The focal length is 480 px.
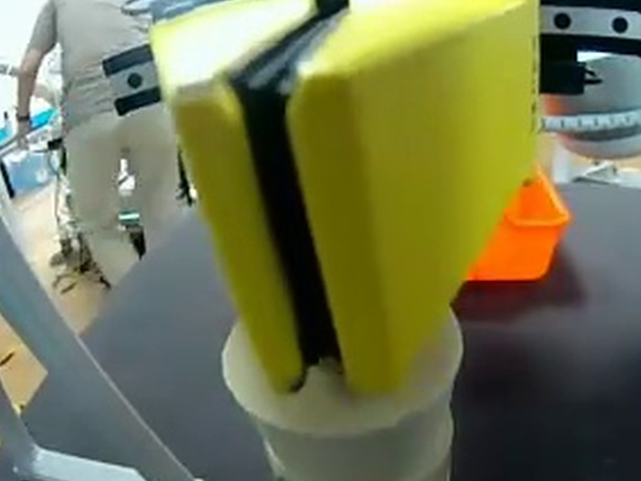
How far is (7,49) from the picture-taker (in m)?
4.156

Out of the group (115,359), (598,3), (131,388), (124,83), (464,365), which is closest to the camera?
(598,3)

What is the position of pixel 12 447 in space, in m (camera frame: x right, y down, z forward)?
(-0.224, 0.133, 0.270)

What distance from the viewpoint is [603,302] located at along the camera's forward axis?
37.2 cm

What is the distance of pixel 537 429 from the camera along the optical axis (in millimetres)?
271

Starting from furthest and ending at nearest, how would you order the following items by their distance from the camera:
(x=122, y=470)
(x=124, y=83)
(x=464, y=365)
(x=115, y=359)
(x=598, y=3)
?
(x=115, y=359) > (x=464, y=365) > (x=122, y=470) > (x=124, y=83) > (x=598, y=3)

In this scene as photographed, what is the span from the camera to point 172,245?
1.923 feet

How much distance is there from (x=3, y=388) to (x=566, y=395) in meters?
0.385

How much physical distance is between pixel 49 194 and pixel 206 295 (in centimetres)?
415.8

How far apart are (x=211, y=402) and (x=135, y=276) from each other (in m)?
0.245

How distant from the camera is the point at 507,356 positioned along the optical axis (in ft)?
1.101

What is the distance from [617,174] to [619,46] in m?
2.602

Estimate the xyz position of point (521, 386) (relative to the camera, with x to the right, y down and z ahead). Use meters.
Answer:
(0.140, 0.100, 0.307)

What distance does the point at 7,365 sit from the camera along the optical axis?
1.749 metres

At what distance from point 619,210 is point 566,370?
0.314 m

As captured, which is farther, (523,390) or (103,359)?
(103,359)

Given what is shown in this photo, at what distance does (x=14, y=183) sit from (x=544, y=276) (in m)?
5.057

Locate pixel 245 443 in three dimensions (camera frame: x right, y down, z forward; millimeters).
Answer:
(-53, 134, 303)

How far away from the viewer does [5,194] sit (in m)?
2.593

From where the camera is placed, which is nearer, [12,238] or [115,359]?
[12,238]

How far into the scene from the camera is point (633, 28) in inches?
3.87

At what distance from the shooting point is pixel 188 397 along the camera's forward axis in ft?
1.146

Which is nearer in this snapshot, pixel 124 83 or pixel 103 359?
pixel 124 83
